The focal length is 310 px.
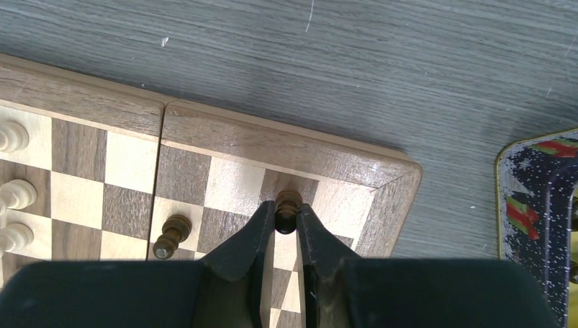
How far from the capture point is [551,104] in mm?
182

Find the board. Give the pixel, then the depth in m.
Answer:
[277,141], 0.166 m

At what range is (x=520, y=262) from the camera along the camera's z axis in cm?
19.0

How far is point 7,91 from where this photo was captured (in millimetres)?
159

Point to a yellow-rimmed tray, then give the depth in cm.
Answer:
(537, 174), 16.0 cm

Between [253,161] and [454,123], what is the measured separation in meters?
0.123

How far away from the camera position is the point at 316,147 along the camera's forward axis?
6.56 inches

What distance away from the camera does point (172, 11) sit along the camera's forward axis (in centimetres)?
17.0

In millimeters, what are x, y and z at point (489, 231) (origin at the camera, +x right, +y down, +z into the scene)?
(137, 46, 209)

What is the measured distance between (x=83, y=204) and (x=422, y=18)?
21.8 cm

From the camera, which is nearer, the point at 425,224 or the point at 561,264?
the point at 561,264

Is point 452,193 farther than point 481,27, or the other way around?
point 452,193

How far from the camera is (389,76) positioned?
17.9 cm

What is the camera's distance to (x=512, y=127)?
18.7 cm

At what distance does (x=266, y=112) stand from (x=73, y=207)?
4.93 inches

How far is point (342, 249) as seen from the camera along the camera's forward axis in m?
0.087

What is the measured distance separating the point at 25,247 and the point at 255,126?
6.36 inches

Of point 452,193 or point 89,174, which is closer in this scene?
point 89,174

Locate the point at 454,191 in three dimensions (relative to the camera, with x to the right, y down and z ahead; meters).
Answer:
(0.108, 0.018, 0.200)
